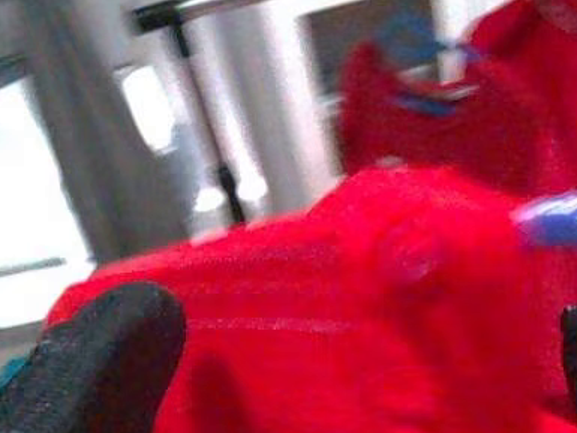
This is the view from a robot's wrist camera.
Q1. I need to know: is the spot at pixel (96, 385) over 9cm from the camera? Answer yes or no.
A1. no

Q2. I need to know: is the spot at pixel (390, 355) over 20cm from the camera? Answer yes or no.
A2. no

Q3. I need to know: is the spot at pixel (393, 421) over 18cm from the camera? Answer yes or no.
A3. no

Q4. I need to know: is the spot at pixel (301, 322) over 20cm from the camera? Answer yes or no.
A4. no

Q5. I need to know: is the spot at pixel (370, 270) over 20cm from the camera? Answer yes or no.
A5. no

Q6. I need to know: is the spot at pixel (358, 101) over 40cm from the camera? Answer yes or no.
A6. yes

